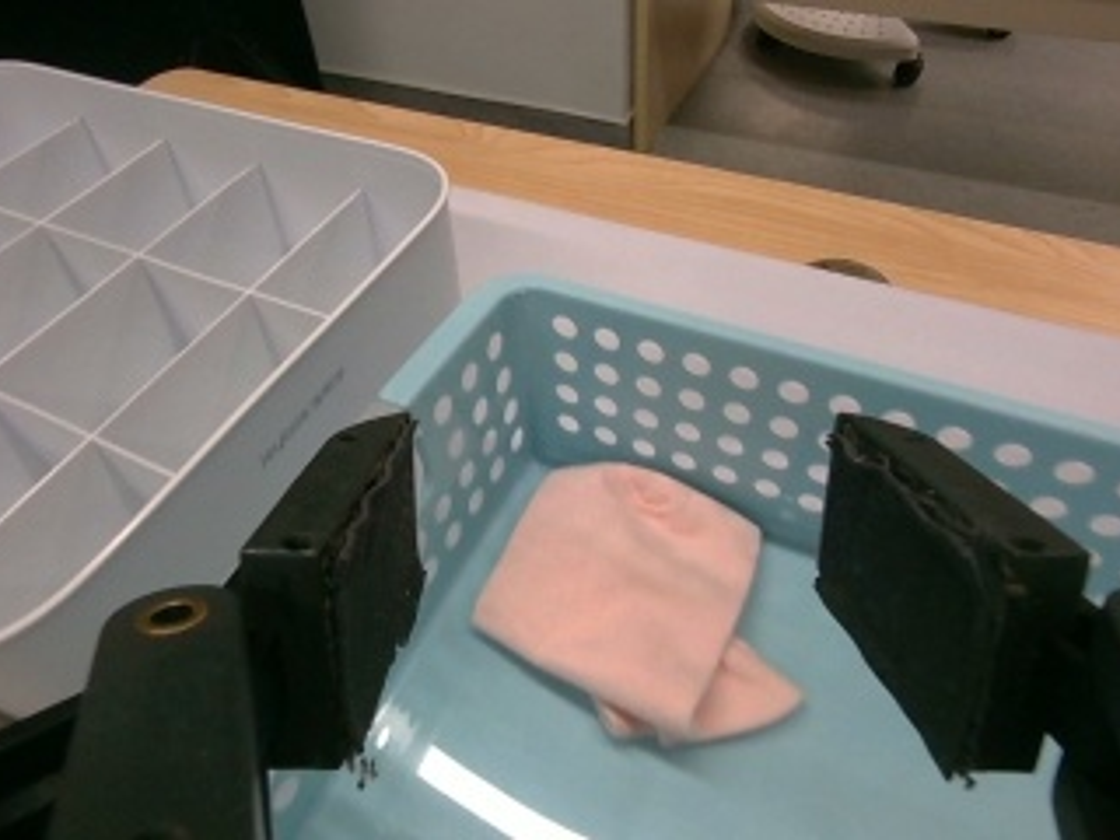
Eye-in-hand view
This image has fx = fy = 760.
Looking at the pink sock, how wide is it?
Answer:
10.1 centimeters.
